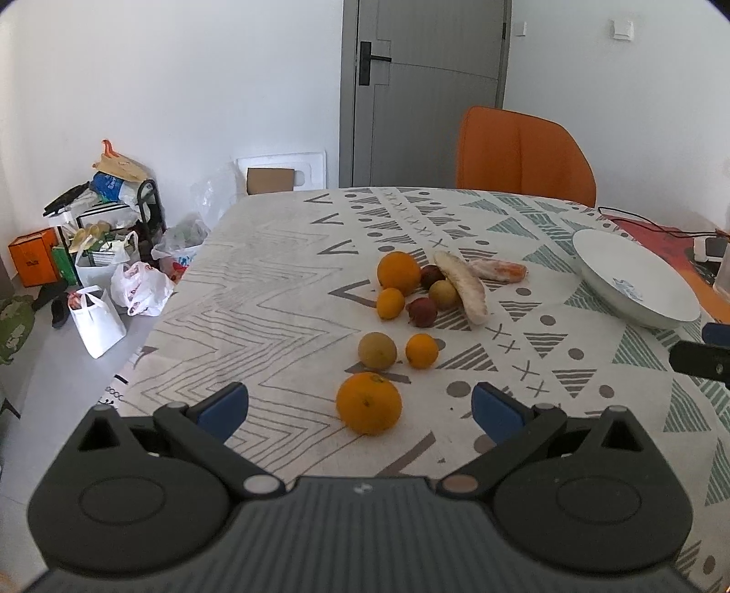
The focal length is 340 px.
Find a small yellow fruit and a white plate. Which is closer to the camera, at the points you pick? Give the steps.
Small yellow fruit: at (391, 301), depth ~ 28.1 cm
White plate: at (629, 277), depth ~ 36.1 cm
Depths: 28.1 < 36.1
Closer: small yellow fruit
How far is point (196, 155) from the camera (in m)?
1.470
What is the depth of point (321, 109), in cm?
146.1
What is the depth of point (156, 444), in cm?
7.9
